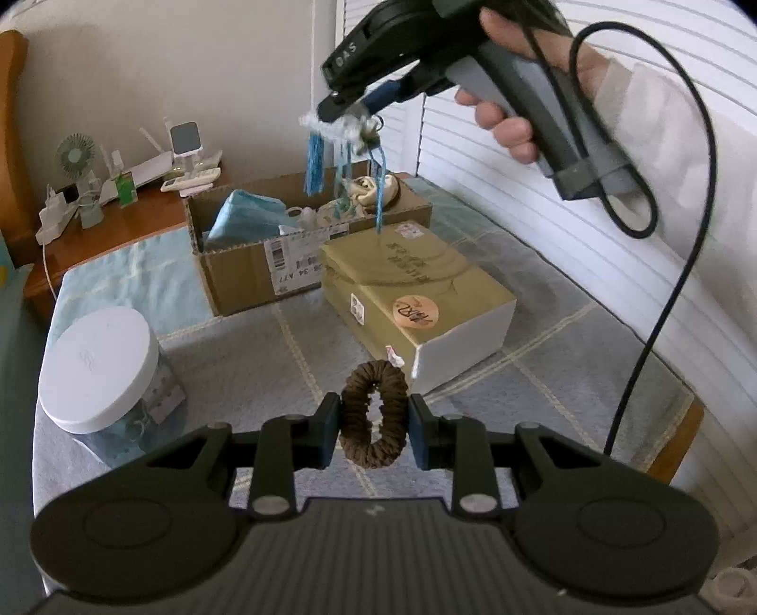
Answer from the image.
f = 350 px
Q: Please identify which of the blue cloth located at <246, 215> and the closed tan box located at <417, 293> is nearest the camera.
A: The closed tan box.
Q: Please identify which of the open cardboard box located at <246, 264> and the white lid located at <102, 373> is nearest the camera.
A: The white lid.
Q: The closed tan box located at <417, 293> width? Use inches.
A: 5.8 inches.
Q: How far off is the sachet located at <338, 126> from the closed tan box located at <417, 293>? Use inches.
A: 5.5 inches.
